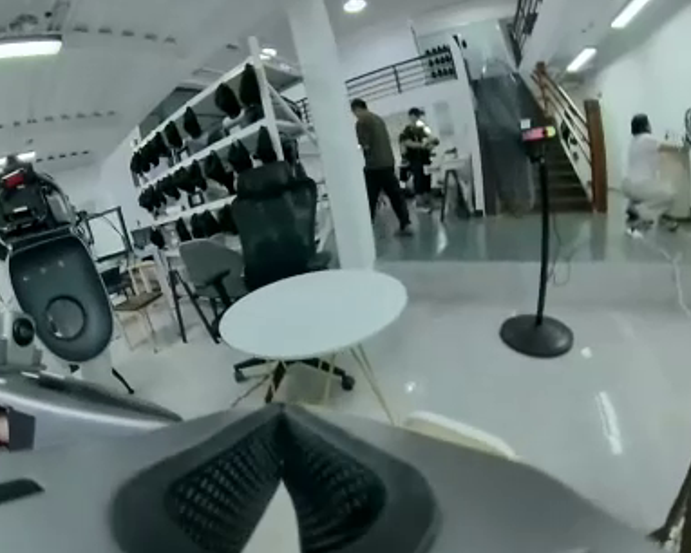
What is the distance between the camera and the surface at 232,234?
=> approximately 73.6 in
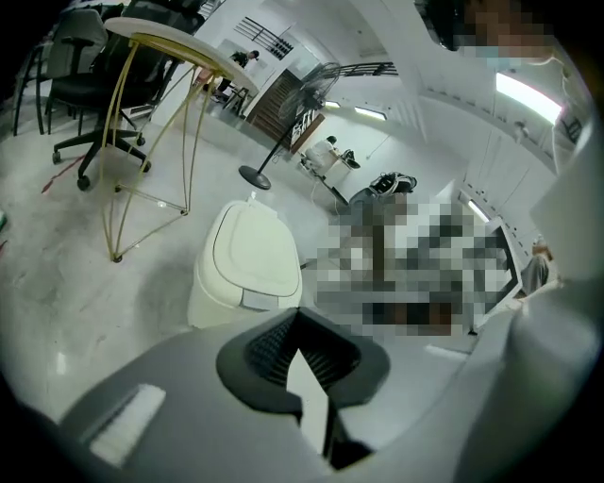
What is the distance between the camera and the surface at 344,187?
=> approximately 136.6 in
